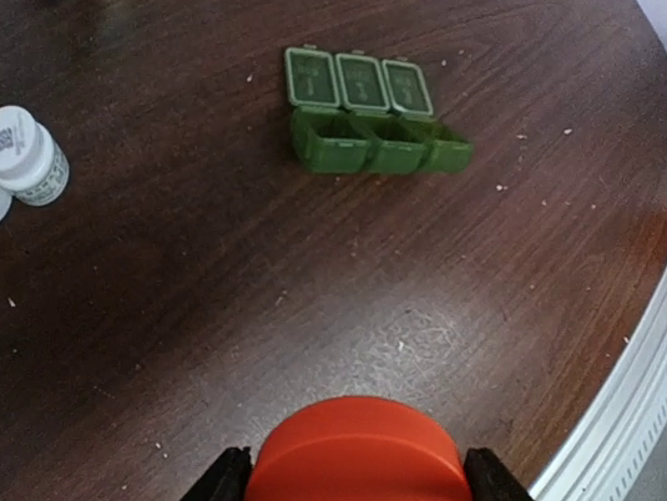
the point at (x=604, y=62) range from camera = 33.5 centimeters
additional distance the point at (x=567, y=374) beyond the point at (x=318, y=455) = 18.7 centimeters
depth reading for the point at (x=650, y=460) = 29.7 centimeters
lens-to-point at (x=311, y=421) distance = 8.2 centimeters
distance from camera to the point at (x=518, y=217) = 25.8 centimeters
